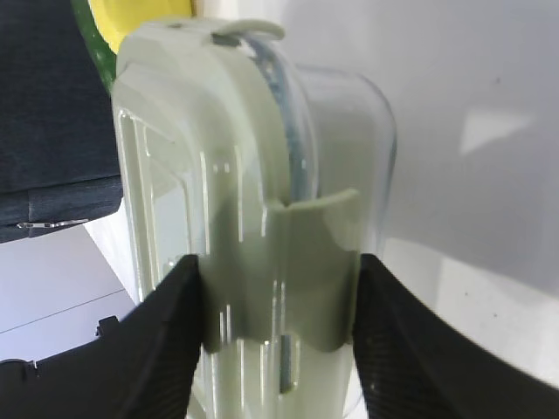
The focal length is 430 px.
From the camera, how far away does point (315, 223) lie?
0.278 ft

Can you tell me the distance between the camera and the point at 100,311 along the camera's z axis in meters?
1.652

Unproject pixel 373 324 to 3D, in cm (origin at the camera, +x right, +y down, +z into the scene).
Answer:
(2.0, 2.9, 9.5)

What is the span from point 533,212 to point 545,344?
3.3cm

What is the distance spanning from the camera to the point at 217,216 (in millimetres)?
90

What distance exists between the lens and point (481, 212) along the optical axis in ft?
0.352

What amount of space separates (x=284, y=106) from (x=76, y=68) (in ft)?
1.052

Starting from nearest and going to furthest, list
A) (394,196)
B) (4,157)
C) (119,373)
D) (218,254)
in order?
(119,373), (218,254), (394,196), (4,157)

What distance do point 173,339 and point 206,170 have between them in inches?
1.32

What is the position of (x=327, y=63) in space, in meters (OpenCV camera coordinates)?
(0.015, -0.043, 0.140)

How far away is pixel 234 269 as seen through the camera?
9.2 centimetres

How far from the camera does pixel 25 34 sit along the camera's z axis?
1.083ft

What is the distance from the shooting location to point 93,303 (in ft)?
5.380

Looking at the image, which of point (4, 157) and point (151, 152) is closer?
point (151, 152)

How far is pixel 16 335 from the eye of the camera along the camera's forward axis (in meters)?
1.495

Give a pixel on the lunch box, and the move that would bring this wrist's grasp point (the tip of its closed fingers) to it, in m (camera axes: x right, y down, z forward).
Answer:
(254, 175), offset (-0.004, -0.029, -0.039)

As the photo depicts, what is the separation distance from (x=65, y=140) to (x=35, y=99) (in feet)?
0.115

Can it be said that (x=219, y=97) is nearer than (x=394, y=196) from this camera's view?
Yes
